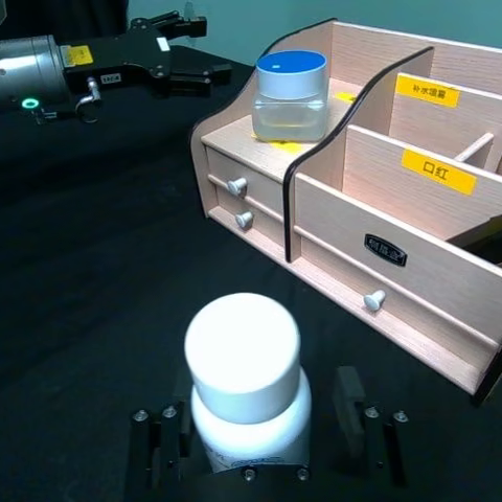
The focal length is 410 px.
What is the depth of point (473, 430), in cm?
23.7
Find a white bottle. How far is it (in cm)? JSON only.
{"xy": [252, 394], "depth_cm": 11.9}
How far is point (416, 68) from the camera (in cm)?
33.0
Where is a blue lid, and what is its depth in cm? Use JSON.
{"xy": [289, 62], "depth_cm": 31.2}
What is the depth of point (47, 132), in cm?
58.6
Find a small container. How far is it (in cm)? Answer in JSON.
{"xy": [291, 96], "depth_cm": 30.6}
